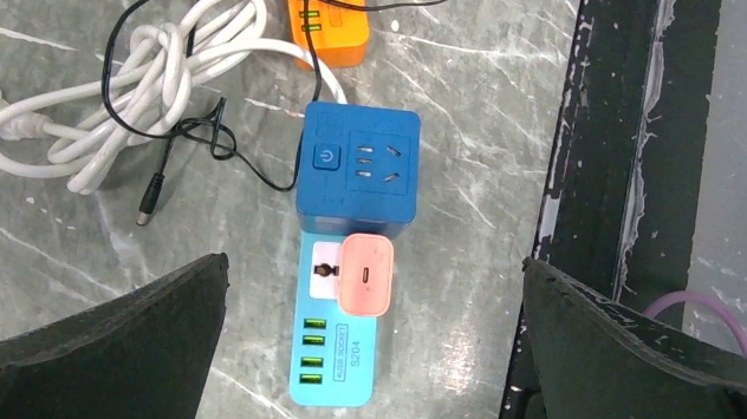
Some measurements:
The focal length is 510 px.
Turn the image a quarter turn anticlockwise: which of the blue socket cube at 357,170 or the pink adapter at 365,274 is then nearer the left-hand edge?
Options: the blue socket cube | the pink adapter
the blue socket cube

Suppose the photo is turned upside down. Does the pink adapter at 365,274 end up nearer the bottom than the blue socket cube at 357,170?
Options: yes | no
no

